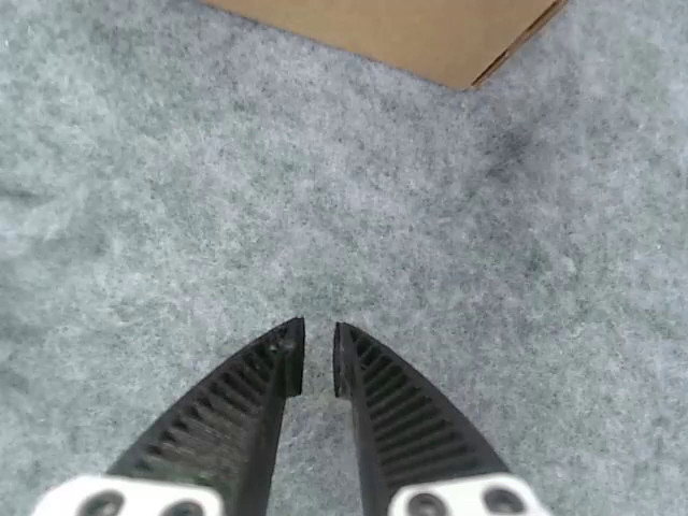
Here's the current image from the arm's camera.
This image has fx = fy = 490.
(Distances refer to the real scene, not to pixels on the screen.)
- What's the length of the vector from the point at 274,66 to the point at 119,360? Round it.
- about 0.13 meters
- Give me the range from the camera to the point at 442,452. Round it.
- about 0.09 meters
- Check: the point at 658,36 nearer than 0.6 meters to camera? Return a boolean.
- true
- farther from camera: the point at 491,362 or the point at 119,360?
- the point at 491,362
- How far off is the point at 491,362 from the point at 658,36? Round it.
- about 0.18 meters
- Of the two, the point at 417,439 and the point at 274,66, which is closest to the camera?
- the point at 417,439
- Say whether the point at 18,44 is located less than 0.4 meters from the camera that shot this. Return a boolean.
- true
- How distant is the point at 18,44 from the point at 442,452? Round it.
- about 0.21 meters
